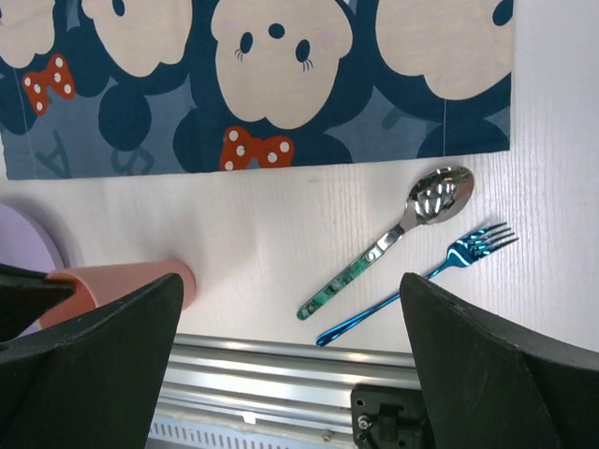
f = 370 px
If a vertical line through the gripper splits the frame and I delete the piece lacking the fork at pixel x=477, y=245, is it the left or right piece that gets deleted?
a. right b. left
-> b
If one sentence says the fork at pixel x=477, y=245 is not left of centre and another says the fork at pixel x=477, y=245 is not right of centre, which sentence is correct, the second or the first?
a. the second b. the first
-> b
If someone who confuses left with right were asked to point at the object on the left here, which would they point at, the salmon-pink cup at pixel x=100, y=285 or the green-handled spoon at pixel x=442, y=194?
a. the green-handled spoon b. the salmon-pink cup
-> a
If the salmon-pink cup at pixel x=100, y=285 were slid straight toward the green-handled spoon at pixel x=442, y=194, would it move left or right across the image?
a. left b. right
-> b
